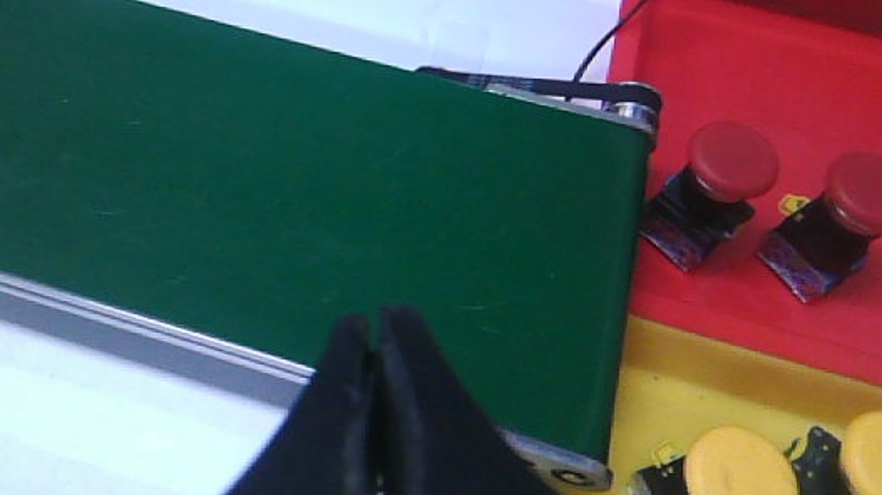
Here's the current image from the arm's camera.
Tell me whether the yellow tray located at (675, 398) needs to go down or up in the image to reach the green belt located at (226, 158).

up

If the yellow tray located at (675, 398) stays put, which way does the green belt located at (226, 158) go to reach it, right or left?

right

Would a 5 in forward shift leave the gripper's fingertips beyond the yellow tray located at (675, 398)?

no

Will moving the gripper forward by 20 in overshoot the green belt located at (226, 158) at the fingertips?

yes

